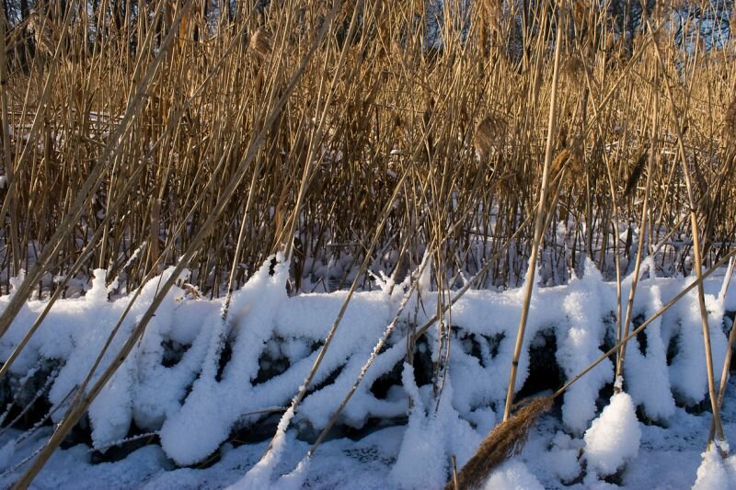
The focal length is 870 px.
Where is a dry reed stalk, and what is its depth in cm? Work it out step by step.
Location: (695, 260)
Opposite edges: (658, 47), (724, 455)
Apparent size = √((724 − 658)² + (455 − 47)²) = 413 px
Actual size ≈ 92.0 cm
Depth = focal length × actual size / apparent size = 870 × 92.0 / 413 = 193.8 cm
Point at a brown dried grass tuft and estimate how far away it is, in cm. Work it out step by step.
Location: (500, 444)
Opposite edges: (445, 489), (551, 395)
Apparent size = √((551 − 445)² + (489 − 395)²) = 142 px
Actual size ≈ 25.8 cm
Depth = focal length × actual size / apparent size = 870 × 25.8 / 142 = 158.1 cm
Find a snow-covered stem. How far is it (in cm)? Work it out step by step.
Location: (341, 310)
Opposite edges: (268, 450), (404, 174)
Apparent size = √((404 − 268)² + (450 − 174)²) = 308 px
Actual size ≈ 70.7 cm
Depth = focal length × actual size / apparent size = 870 × 70.7 / 308 = 199.7 cm
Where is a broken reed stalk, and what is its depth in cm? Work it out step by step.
Location: (178, 268)
Opposite edges: (28, 485), (329, 18)
Apparent size = √((329 − 28)² + (485 − 18)²) = 556 px
Actual size ≈ 96.7 cm
Depth = focal length × actual size / apparent size = 870 × 96.7 / 556 = 151.3 cm
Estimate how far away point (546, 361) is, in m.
2.482
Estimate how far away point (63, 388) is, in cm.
215.2
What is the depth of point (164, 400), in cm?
219.0
